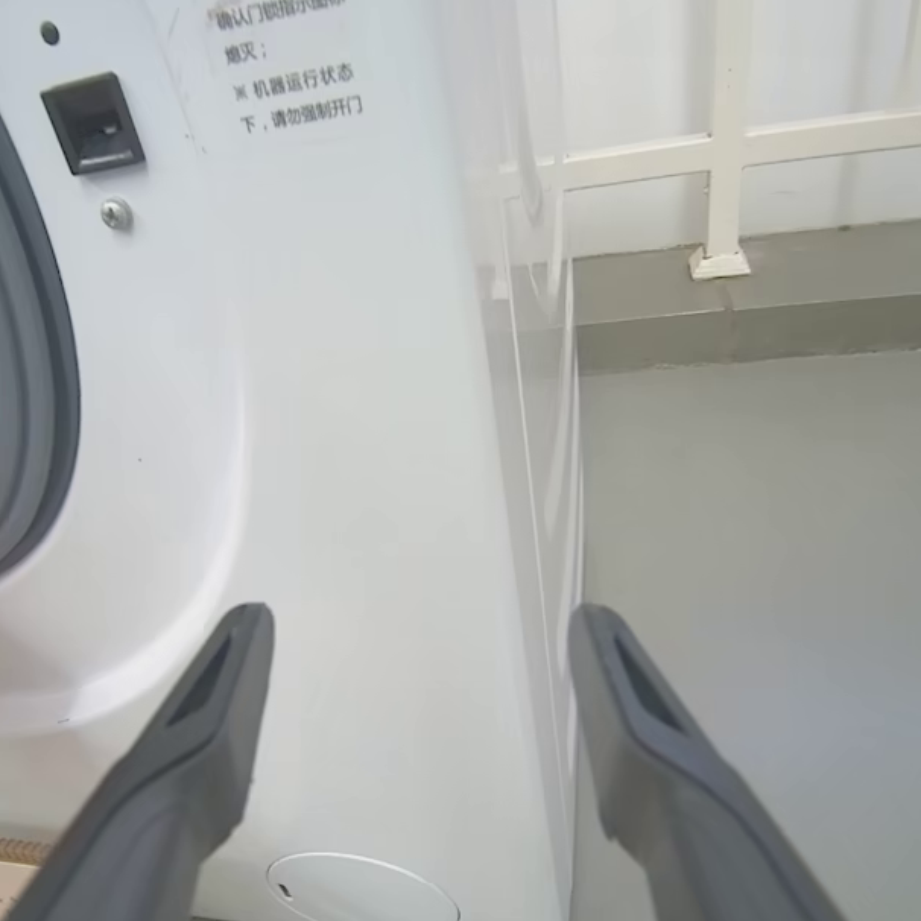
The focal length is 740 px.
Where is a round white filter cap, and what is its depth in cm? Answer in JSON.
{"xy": [363, 894], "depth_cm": 38.2}
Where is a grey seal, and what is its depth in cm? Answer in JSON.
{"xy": [11, 341], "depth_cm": 22.8}
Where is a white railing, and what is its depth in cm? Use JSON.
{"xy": [725, 128], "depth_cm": 77.9}
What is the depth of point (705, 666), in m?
0.552
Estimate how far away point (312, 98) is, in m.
0.152
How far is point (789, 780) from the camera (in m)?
0.469
